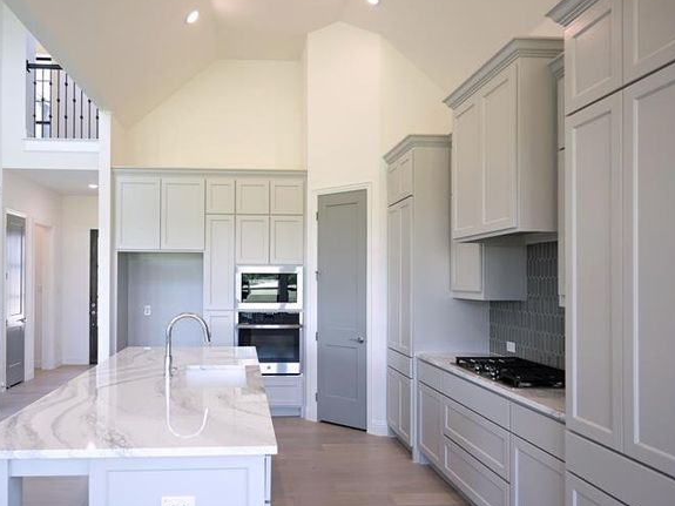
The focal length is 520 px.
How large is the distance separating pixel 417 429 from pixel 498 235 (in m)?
1.73

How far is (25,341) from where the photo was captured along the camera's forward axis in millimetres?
6746

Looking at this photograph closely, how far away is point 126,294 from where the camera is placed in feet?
18.9

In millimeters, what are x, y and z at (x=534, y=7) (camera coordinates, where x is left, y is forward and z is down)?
(-1260, 3664, -1589)

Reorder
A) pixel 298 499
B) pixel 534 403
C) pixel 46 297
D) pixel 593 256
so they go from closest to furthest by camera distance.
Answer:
1. pixel 593 256
2. pixel 534 403
3. pixel 298 499
4. pixel 46 297

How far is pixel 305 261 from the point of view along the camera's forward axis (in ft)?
18.1

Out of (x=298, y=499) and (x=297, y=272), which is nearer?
(x=298, y=499)

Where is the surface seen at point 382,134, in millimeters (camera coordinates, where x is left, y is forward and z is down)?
(-404, 5156, -1128)

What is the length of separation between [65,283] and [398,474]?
20.8ft

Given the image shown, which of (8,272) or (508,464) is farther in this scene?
(8,272)

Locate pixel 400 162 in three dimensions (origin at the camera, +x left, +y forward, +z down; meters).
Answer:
(-0.53, 4.66, -0.77)

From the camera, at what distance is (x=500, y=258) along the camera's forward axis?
146 inches

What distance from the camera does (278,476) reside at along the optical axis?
370cm

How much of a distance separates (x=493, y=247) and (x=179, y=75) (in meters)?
3.99

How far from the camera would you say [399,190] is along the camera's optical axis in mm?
4682

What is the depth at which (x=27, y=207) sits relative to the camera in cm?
686

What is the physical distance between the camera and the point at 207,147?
612 centimetres

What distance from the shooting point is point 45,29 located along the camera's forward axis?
3.46 metres

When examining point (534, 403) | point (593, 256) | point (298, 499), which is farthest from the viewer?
point (298, 499)

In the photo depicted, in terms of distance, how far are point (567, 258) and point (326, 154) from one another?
348 centimetres

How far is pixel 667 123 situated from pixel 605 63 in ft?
1.37

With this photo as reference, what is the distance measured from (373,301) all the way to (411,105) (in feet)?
6.35

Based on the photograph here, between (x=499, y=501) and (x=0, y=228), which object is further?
(x=0, y=228)
